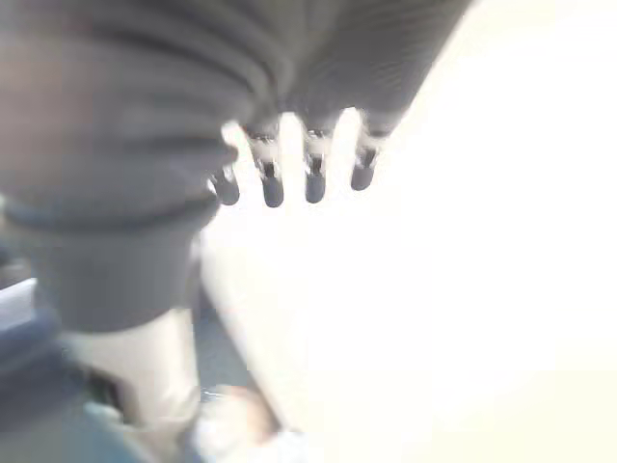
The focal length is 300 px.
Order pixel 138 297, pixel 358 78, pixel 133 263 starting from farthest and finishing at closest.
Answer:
pixel 138 297 > pixel 133 263 > pixel 358 78

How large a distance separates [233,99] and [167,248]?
0.051 meters

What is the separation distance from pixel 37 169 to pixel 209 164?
3.4 centimetres

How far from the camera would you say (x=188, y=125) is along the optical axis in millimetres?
62

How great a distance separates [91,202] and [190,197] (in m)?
0.022

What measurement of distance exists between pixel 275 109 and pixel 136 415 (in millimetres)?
260

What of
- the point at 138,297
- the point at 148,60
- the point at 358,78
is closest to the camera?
the point at 148,60

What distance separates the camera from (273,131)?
0.092m

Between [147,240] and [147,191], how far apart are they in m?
0.020

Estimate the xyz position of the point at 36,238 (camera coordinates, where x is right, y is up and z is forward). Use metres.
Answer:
(-0.067, 0.002, 0.081)

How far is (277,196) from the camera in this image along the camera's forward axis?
0.135m

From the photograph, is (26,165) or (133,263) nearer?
(26,165)

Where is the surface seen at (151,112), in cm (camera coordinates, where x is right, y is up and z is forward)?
(-2.5, 2.4, 5.6)

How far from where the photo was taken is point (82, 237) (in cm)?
8.2

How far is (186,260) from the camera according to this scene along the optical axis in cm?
15.8

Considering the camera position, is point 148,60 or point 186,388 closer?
point 148,60

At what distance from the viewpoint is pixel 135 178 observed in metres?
0.068

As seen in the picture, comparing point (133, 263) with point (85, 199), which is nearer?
point (85, 199)

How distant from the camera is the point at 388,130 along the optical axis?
3.51 inches

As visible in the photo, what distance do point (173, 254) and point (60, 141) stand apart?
5.5 cm

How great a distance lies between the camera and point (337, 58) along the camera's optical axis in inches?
2.44

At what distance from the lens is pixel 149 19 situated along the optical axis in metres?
0.060

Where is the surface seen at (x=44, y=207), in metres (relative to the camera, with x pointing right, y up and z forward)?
(-0.057, 0.009, 0.071)
